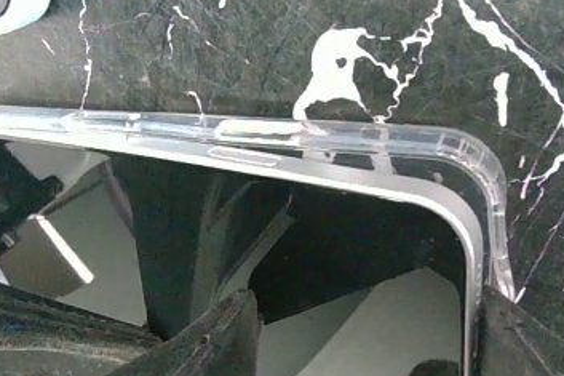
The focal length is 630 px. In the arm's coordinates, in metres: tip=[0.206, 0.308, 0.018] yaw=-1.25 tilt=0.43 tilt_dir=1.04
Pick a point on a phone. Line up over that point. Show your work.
Phone: at (139, 231)
Spot straight below the gripper: (366, 304)
Error right in the image ≈ -0.059 m
Error up in the image ≈ 0.010 m
Image right, in the arm's axes = (cos(yaw), sin(yaw)) = (cos(-1.25), sin(-1.25)) = (0.315, -0.949)
Image up, in the arm's axes = (-sin(yaw), cos(yaw)) = (0.949, 0.315)
Move = error right × image right + error up × image up = -0.059 × (0.315, -0.949) + 0.010 × (0.949, 0.315) = (-0.009, 0.059) m
New position = tip + move = (0.206, 0.308) + (-0.009, 0.059) = (0.197, 0.367) m
Length of the move = √((-0.009)² + 0.059²) = 0.060 m
Lined up to begin with (within 0.02 m)? 0.060 ≥ 0.02, so no
